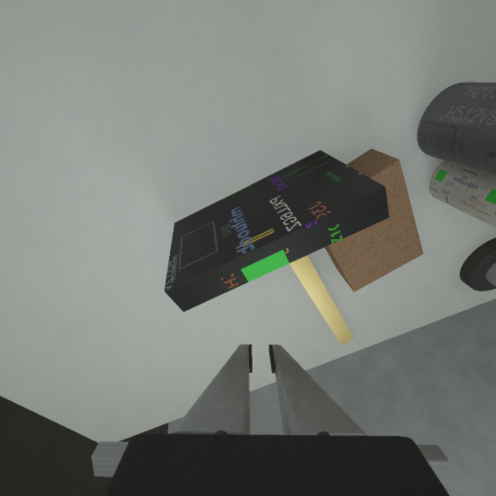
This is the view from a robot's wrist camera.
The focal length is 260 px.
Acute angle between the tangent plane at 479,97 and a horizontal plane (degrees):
90
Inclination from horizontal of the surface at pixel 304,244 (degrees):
0
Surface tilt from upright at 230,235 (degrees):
0
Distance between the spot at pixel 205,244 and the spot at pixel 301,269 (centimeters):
15.7
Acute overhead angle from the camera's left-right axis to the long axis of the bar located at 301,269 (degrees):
60
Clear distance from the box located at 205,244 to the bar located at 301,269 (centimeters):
6.0
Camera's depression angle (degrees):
56
